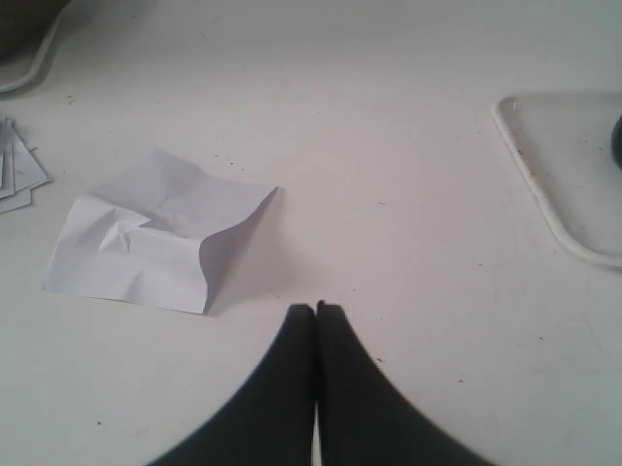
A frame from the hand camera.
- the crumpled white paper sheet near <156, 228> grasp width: 11 centimeters
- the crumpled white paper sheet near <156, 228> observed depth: 29 centimeters
